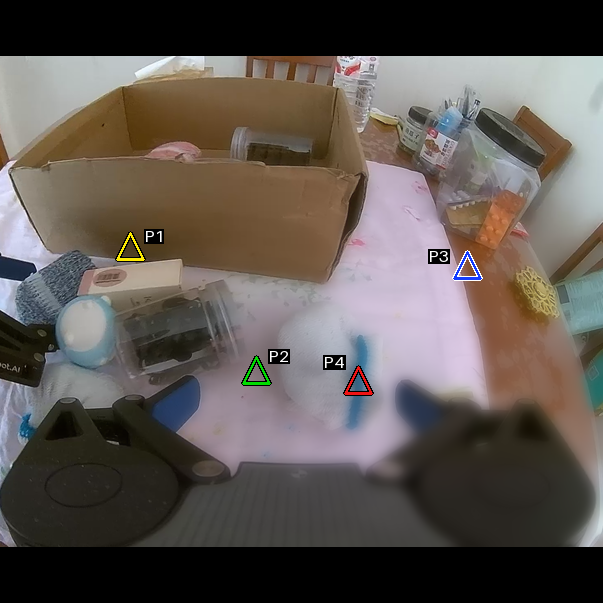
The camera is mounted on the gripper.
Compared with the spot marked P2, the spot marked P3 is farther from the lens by 10.0 cm.
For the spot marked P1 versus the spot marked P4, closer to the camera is the spot marked P4.
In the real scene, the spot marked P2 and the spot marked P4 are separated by 7.5 cm, point to point.
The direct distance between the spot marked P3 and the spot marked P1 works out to 33.5 cm.
